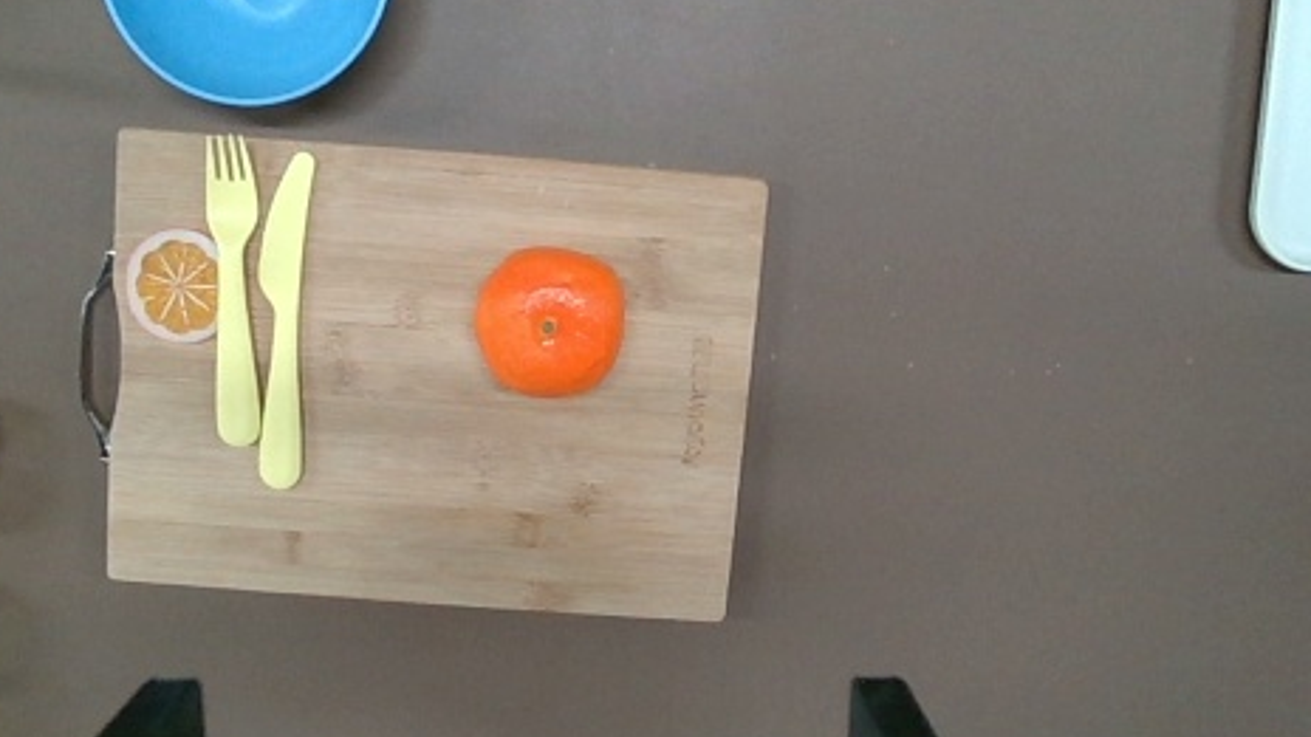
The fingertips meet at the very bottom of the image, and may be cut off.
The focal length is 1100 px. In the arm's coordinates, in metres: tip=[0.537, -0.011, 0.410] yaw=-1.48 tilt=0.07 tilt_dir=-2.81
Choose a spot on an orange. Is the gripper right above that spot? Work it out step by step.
Orange: pixel (549, 306)
Spot straight below the gripper: (566, 306)
Offset right in the picture ≈ -0.008 m
Offset up in the picture ≈ 0.001 m
Picture right, in the arm's axes = (cos(yaw), sin(yaw)) = (cos(-1.48), sin(-1.48)) = (0.091, -0.996)
Picture up, in the arm's axes = (-sin(yaw), cos(yaw)) = (0.996, 0.091)
Move = offset right × picture right + offset up × picture up = -0.008 × (0.091, -0.996) + 0.001 × (0.996, 0.091) = (0.000, 0.008) m
Target = tip + move = (0.537, -0.011) + (0.000, 0.008) = (0.537, -0.003) m
Length of the move = √(0.000² + 0.008²) = 0.008 m
Lined up (within 0.02 m)? 0.008 < 0.02, so yes
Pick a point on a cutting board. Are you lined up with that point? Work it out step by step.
Cutting board: pixel (456, 489)
Spot straight below the gripper: (566, 306)
Offset right in the picture ≈ -0.061 m
Offset up in the picture ≈ -0.105 m
Picture right, in the arm's axes = (cos(yaw), sin(yaw)) = (cos(-1.48), sin(-1.48)) = (0.091, -0.996)
Picture up, in the arm's axes = (-sin(yaw), cos(yaw)) = (0.996, 0.091)
Move = offset right × picture right + offset up × picture up = -0.061 × (0.091, -0.996) + (-0.105) × (0.996, 0.091) = (-0.110, 0.051) m
Target = tip + move = (0.537, -0.011) + (-0.110, 0.051) = (0.427, 0.040) m
Length of the move = √((-0.110)² + 0.051²) = 0.121 m
Lined up (within 0.02 m)? 0.121 ≥ 0.02, so no
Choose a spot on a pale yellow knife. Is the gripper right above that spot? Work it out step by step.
Pale yellow knife: pixel (286, 232)
Spot straight below the gripper: (566, 306)
Offset right in the picture ≈ -0.142 m
Offset up in the picture ≈ 0.032 m
Picture right, in the arm's axes = (cos(yaw), sin(yaw)) = (cos(-1.48), sin(-1.48)) = (0.091, -0.996)
Picture up, in the arm's axes = (-sin(yaw), cos(yaw)) = (0.996, 0.091)
Move = offset right × picture right + offset up × picture up = -0.142 × (0.091, -0.996) + 0.032 × (0.996, 0.091) = (0.019, 0.144) m
Target = tip + move = (0.537, -0.011) + (0.019, 0.144) = (0.556, 0.133) m
Length of the move = √(0.019² + 0.144²) = 0.145 m
Lined up (within 0.02 m)? 0.145 ≥ 0.02, so no
